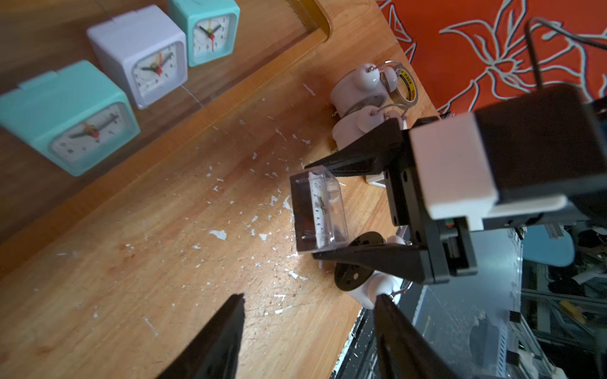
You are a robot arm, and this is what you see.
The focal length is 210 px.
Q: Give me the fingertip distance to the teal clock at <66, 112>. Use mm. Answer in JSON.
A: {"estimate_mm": 182}
